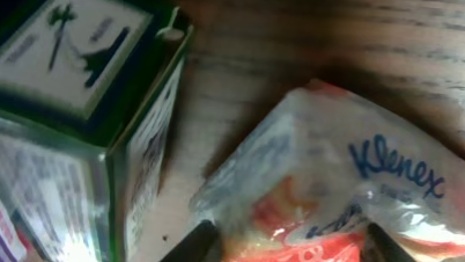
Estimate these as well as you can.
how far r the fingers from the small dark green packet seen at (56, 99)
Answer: 6.2cm
